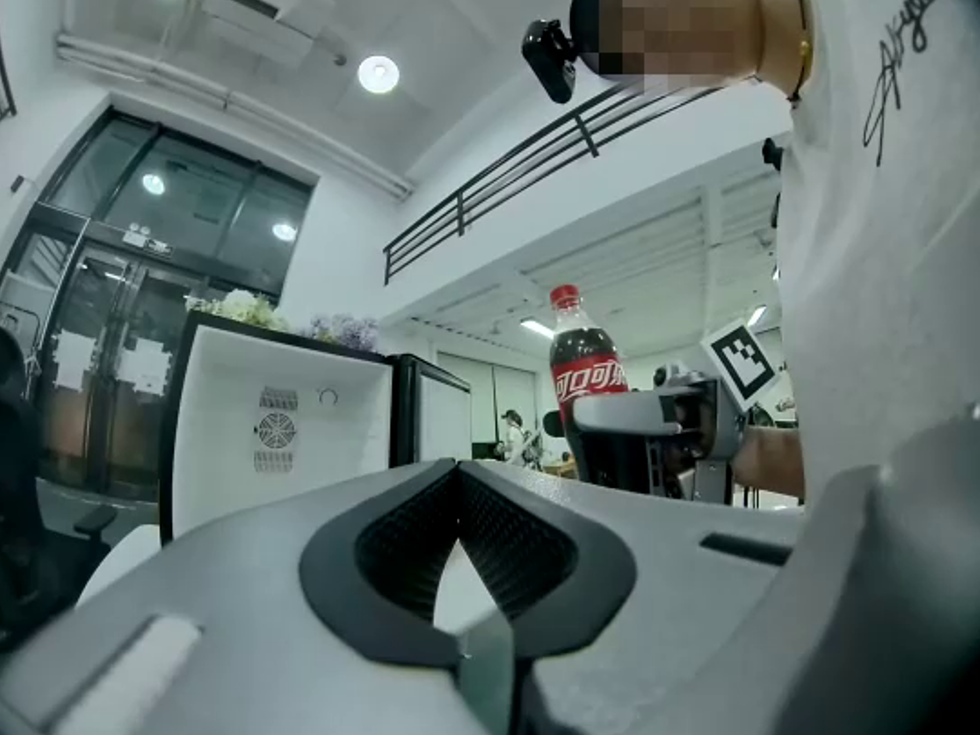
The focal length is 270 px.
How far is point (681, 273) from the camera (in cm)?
268.0
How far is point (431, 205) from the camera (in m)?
3.570
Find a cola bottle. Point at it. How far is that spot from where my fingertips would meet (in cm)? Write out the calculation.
Where the fingertips would meet: pixel (478, 453), depth ≈ 11.0 cm
Cola bottle: pixel (581, 369), depth ≈ 22.6 cm
Ahead = object depth - fingertip depth = 22.6 - 11.0 = 11.6 cm
Right of the fingertips ≈ 9.9 cm
Down from the fingertips ≈ -1.7 cm
Total distance = sqrt(ahead^2 + right^2 + down^2) = sqrt(11.6^2 + 9.9^2 + (-1.7)^2) = 15.3 cm
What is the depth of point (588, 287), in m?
3.084
